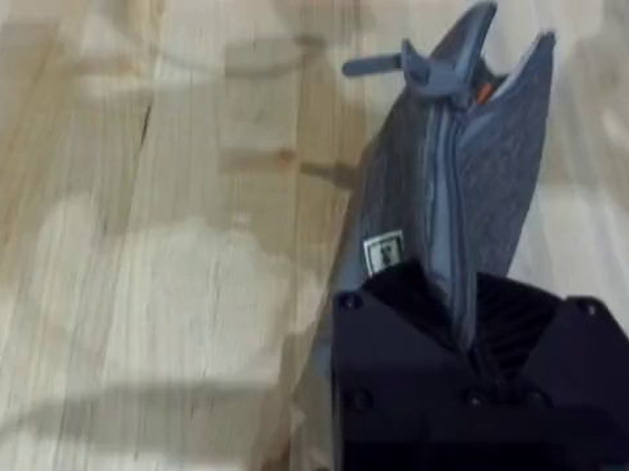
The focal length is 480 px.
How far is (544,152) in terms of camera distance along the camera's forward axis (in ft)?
1.061

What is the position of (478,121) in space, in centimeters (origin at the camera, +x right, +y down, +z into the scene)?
(6.6, -4.6, 19.1)

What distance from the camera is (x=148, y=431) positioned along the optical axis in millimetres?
227

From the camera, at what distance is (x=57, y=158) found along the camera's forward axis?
0.890 ft

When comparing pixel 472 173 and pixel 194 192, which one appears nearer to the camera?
pixel 472 173

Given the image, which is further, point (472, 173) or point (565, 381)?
point (472, 173)

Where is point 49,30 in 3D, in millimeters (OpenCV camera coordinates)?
(-165, -127, 302)

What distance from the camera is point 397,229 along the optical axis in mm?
193

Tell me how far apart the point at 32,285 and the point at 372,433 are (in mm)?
209

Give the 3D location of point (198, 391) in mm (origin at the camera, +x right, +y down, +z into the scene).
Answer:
(-57, 77, 236)

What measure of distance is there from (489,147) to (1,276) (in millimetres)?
241

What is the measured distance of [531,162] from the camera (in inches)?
8.24

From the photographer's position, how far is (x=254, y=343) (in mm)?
249

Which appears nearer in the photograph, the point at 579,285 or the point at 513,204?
the point at 513,204

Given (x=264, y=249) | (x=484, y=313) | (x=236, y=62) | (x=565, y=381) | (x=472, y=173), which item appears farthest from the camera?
(x=236, y=62)

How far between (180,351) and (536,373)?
0.172 meters

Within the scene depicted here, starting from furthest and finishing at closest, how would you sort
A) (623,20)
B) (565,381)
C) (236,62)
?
(623,20) > (236,62) > (565,381)

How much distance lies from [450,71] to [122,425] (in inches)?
8.46

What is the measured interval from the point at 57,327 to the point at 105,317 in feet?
0.074

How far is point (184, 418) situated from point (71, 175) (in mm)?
146

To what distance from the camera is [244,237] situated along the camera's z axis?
0.270 metres

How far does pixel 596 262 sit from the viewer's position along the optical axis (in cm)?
29.7

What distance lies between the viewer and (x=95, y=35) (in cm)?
30.5
